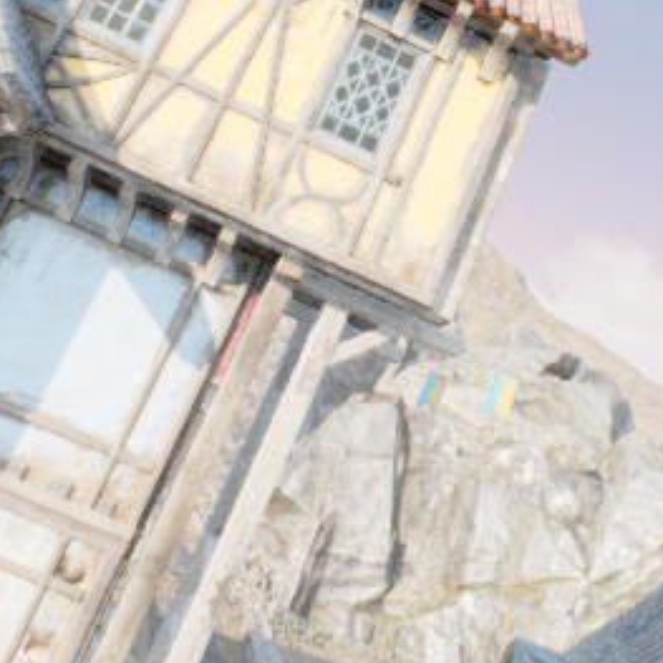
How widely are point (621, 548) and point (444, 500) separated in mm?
9442

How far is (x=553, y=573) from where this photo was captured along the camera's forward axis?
37632 millimetres

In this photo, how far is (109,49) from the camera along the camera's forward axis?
7454 millimetres

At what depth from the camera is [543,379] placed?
4854 centimetres

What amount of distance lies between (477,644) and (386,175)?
33.3 meters

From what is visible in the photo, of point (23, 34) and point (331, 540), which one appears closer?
point (23, 34)

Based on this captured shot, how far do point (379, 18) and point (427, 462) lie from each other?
128 ft

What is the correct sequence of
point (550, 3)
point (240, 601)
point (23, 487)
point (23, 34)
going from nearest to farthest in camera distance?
point (23, 34) → point (23, 487) → point (550, 3) → point (240, 601)

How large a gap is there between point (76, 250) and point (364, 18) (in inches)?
144

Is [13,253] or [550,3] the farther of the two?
[550,3]

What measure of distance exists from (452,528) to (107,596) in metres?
35.7

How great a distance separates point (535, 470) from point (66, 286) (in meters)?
37.0

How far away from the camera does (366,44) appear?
7832 mm

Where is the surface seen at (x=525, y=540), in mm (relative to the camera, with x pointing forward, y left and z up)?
(39349, -9206, -9429)

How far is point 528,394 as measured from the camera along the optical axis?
4690 cm

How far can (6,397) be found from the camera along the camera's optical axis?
7791mm

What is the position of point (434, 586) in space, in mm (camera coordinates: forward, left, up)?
(40357, -5036, -11625)

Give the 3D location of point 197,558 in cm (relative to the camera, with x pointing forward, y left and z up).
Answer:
(1044, 158, -264)

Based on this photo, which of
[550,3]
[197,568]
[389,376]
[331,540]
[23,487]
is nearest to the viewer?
[23,487]

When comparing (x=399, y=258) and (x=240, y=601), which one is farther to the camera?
(x=240, y=601)

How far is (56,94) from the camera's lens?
291 inches

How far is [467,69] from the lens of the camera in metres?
7.97

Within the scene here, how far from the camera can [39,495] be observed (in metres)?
7.75
